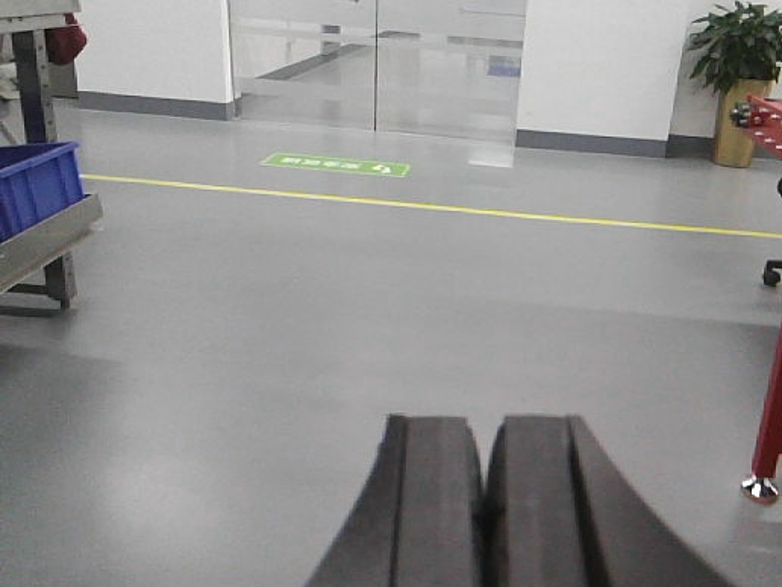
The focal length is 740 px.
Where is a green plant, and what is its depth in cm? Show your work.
Position in the image: (746, 41)
Edges: (748, 3), (748, 78)
Apparent size = 78 − 3 = 75 px
Physical size ≈ 42.6 cm
Distance from the camera = focal length × physical size ÷ apparent size = 740 × 42.6 ÷ 75 = 420.3 cm
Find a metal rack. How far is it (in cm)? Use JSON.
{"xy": [32, 6], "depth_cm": 169.4}
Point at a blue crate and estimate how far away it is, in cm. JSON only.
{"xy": [38, 173], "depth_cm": 179.1}
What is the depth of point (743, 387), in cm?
201.9
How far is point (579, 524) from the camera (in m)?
0.087
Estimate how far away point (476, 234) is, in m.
3.053
